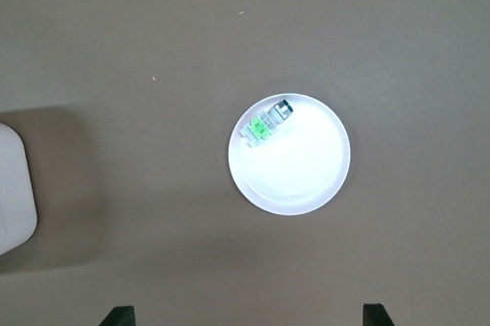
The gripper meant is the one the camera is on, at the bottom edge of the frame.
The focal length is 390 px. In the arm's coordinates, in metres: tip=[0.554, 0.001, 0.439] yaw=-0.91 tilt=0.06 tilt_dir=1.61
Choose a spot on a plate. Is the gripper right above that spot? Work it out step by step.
Plate: at (290, 174)
Where the gripper would land: (278, 186)
Offset right in the picture: about 0.021 m
Offset up in the picture: about 0.018 m
Picture right, in the arm's axes = (cos(yaw), sin(yaw)) = (cos(-0.91), sin(-0.91)) = (0.614, -0.790)
Picture up, in the arm's axes = (-sin(yaw), cos(yaw)) = (0.790, 0.614)
Move = offset right * picture right + offset up * picture up = 0.021 * (0.614, -0.790) + 0.018 * (0.790, 0.614) = (0.027, -0.006) m
New position = tip + move = (0.554, 0.001) + (0.027, -0.006) = (0.581, -0.005) m
Length of the move = sqrt(0.027^2 + (-0.006)^2) = 0.028 m
Lined up (within 0.02 m)? 0.028 >= 0.02, so no
